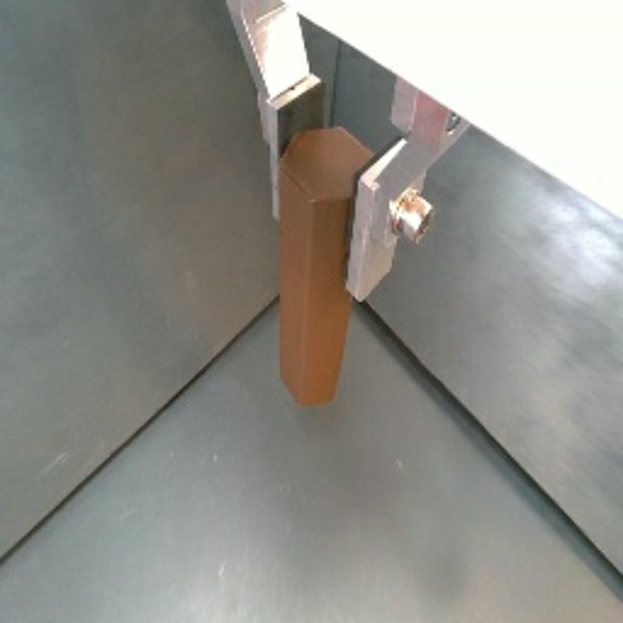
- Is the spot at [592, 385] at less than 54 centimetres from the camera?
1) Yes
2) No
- 1
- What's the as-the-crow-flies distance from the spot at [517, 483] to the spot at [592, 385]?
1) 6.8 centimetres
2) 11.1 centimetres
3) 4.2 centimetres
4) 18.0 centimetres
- 1
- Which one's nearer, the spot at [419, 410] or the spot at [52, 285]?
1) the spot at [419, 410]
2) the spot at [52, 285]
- 2
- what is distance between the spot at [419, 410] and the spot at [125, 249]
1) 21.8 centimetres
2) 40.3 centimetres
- 1
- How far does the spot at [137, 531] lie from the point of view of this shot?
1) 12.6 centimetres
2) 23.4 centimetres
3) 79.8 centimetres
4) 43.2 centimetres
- 2
